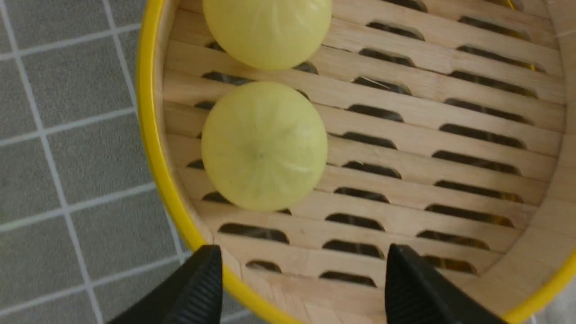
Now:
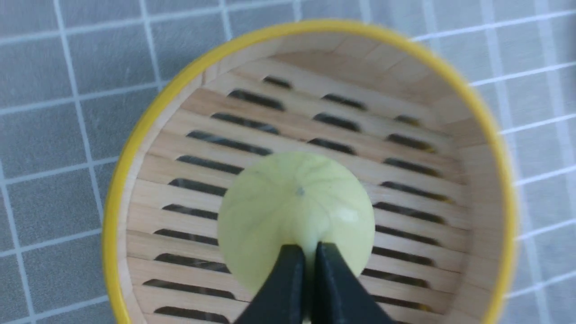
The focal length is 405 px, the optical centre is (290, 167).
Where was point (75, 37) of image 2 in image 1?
out of view
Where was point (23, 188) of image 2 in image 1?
[39, 61]
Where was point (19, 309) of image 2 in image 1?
[48, 200]
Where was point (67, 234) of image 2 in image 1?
[94, 115]
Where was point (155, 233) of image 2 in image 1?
[195, 108]
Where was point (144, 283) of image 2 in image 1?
[187, 166]
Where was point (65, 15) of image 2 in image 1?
out of view
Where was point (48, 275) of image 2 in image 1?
[77, 161]
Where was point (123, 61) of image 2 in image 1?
out of view
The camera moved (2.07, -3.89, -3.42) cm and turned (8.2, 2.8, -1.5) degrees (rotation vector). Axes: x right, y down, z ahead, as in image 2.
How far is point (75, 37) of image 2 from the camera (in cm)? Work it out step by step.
Same point in image 1: out of view, so can't triangulate
Depth by eye: about 24.3 cm
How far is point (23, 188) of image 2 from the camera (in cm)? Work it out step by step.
Same point in image 1: (39, 61)
Lens distortion: small
Without the rotation = (39, 61) rotated by (-8.2, -2.8, 1.5) degrees = (21, 112)
Parallax in y = 112 - 188 = -76 px
Pixels from centre = 112 - 167 = -55 px
Depth = (focal length * move down - pixels from centre * move ahead) / parallax = (405 * (-3.89) - (-55) * (-3.42)) / (-76) = (-1575.45 - 188.1) / (-76) = -1763.55 / (-76) = 23.2 cm
